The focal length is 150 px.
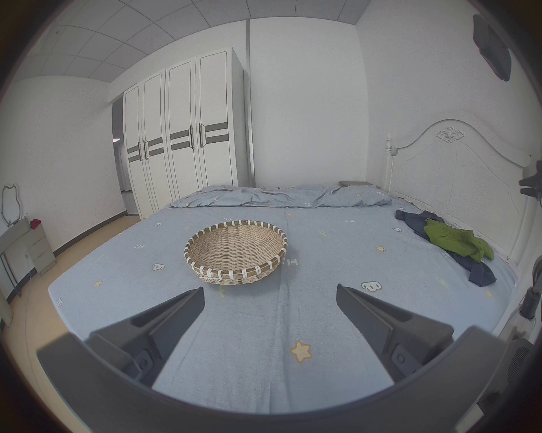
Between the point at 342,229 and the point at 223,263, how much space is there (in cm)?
48.4

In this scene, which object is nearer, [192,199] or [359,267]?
[359,267]

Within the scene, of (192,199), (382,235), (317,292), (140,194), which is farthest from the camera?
(140,194)

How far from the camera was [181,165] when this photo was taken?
1375 millimetres

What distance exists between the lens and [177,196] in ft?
4.993

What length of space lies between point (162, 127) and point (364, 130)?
2.438m

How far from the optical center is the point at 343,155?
170.3cm

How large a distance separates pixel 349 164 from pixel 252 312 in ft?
6.681

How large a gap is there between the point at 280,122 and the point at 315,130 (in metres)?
0.454

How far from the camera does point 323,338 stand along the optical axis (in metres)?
0.204

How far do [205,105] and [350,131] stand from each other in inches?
68.02

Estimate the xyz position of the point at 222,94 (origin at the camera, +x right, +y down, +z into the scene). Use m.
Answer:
(-0.463, -1.166, 1.097)

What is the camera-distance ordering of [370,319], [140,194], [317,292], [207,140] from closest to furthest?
[370,319] < [317,292] < [207,140] < [140,194]

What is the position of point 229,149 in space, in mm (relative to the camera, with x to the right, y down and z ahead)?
(-395, -647, 1302)

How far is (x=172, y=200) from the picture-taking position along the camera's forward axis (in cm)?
154.2

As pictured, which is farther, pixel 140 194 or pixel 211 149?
pixel 140 194

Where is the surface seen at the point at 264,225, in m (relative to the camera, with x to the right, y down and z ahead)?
(-0.020, 0.030, 0.488)

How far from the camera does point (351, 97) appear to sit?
4.600 ft

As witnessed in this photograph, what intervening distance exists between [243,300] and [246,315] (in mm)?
38

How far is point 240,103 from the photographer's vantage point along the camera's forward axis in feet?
4.482

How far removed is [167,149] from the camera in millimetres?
1310

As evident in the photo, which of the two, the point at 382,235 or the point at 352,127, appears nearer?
the point at 382,235

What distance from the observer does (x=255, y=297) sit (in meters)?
0.297
